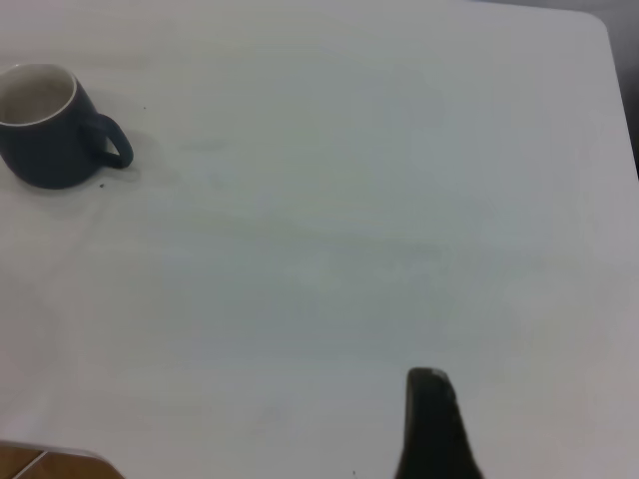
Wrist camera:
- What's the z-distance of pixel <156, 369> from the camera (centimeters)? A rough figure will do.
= 47
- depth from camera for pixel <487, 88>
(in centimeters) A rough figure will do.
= 63
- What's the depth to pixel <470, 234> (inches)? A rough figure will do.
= 21
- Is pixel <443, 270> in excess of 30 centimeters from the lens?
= yes
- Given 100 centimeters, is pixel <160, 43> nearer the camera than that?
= yes
